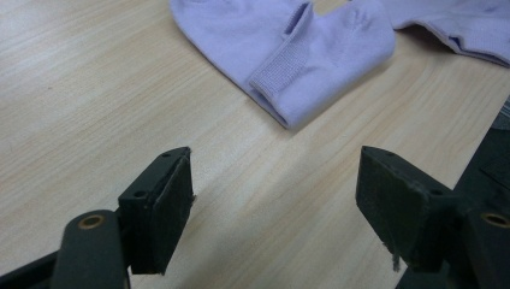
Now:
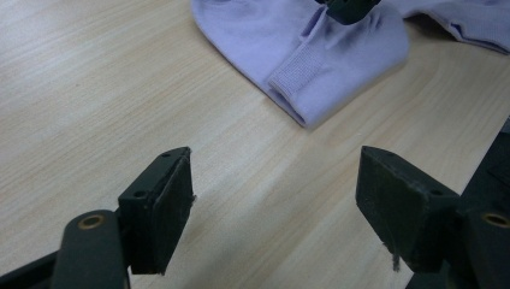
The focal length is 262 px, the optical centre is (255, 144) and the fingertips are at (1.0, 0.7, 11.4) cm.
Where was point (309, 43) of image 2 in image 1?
[292, 41]
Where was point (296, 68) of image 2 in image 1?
[278, 67]
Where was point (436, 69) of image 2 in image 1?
[423, 67]
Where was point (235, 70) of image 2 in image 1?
[216, 70]
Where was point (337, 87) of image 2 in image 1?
[320, 86]
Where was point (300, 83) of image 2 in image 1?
[282, 83]
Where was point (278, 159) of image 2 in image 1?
[260, 163]
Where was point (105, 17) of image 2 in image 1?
[80, 16]
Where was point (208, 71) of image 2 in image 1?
[188, 72]
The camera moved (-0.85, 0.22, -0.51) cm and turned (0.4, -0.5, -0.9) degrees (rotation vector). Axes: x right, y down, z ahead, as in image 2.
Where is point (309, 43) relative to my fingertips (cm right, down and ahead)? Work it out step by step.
In image 1: (292, 41)
Lens distortion: small
Without the rotation = (292, 41) rotated by (-0.4, 0.5, 0.9) degrees = (296, 44)
Disparity in x = 296 - 309 = -13 px
Pixels from centre = 296 - 255 = 41 px
Depth = (focal length × move right - pixels from centre × move ahead) / disparity = (262 × (-0.85) - 41 × (-0.51)) / (-13) = (-222.7 - (-20.91)) / (-13) = -201.79 / (-13) = 15.5 cm
Right of the camera = (x - centre x) × depth / focal length = (309 - 255) × 15.5 / 262 = 3.2 cm
Down from the camera = (y - centre y) × depth / focal length = (43 - 144) × 15.5 / 262 = -6.0 cm
From the fingertips = (right, down, depth) - fingertips = (3.2, -6.0, 15.5) - (1.0, 0.7, 11.4) = (2.2, -6.7, 4.1) cm
Between the fingers? no
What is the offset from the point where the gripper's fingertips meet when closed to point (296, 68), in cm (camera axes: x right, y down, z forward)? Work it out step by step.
In image 1: (278, 67)
Lens distortion: small
Without the rotation = (278, 67) rotated by (-0.4, 0.5, 0.9) degrees = (281, 69)
Disparity in x = 281 - 296 = -15 px
Pixels from centre = 281 - 255 = 26 px
Depth = (focal length × move right - pixels from centre × move ahead) / disparity = (262 × (-0.85) - 26 × (-0.51)) / (-15) = (-222.7 - (-13.26)) / (-15) = -209.44 / (-15) = 14.0 cm
Right of the camera = (x - centre x) × depth / focal length = (296 - 255) × 14.0 / 262 = 2.2 cm
Down from the camera = (y - centre y) × depth / focal length = (68 - 144) × 14.0 / 262 = -4.1 cm
From the fingertips = (right, down, depth) - fingertips = (2.2, -4.1, 14.0) - (1.0, 0.7, 11.4) = (1.2, -4.8, 2.6) cm
Between the fingers? no
